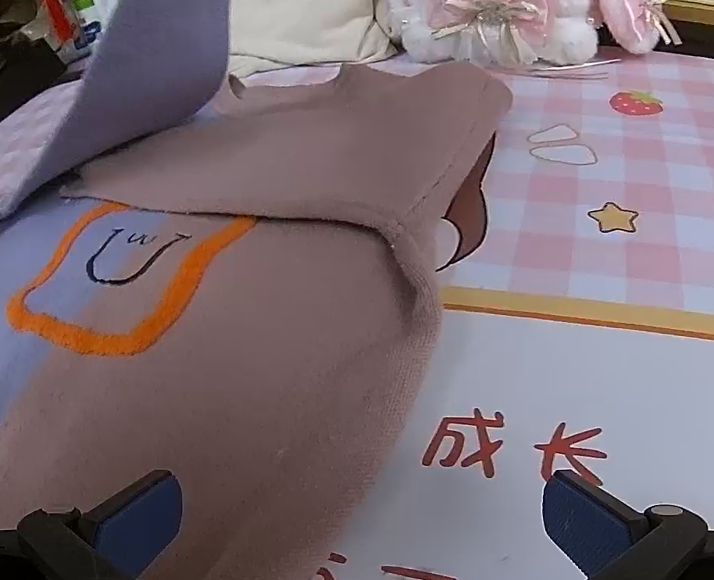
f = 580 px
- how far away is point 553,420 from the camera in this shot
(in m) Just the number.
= 0.193
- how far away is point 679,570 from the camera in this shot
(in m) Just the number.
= 0.068
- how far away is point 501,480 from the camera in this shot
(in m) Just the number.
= 0.181
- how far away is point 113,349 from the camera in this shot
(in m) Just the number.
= 0.256
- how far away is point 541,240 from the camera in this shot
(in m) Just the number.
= 0.264
